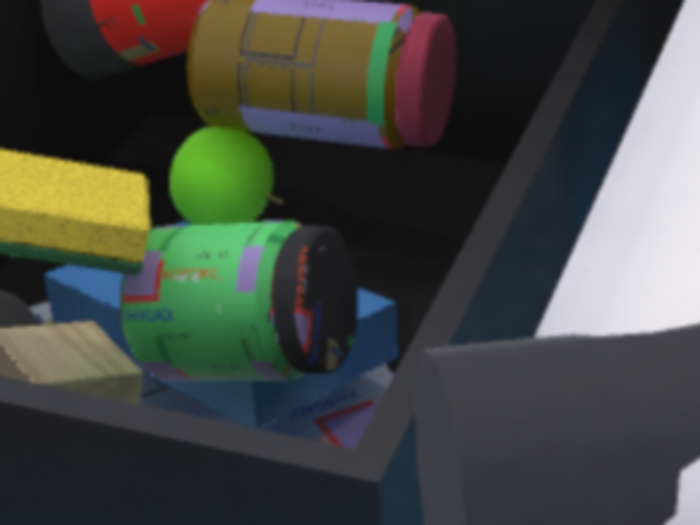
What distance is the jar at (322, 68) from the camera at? Maybe 78.3 cm.
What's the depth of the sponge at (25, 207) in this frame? Close to 61.5 cm.
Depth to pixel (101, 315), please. I'd say 77.8 cm.
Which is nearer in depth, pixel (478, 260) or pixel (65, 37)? Going with pixel (478, 260).
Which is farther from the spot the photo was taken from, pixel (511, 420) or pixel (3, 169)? Probably pixel (3, 169).
